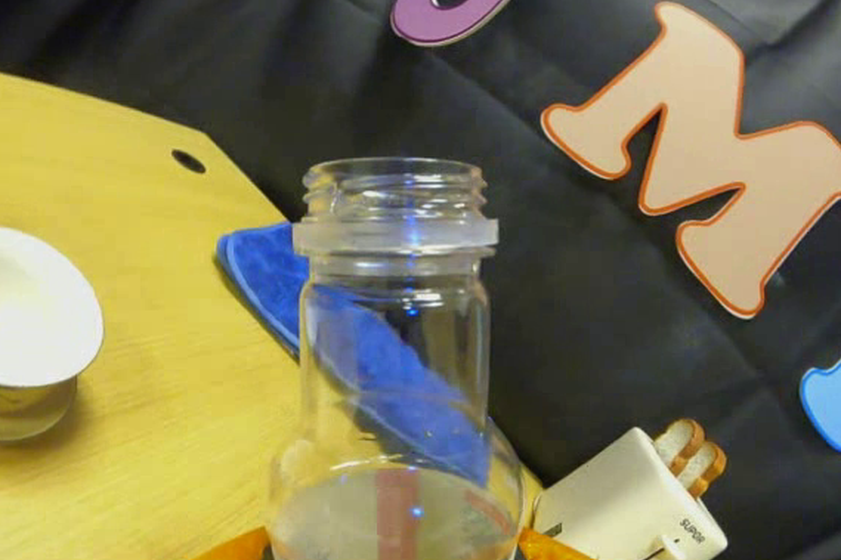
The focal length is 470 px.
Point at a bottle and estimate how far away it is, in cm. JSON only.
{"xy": [396, 492], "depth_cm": 9.0}
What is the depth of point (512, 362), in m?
0.55
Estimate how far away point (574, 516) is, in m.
0.35
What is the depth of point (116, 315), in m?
0.27
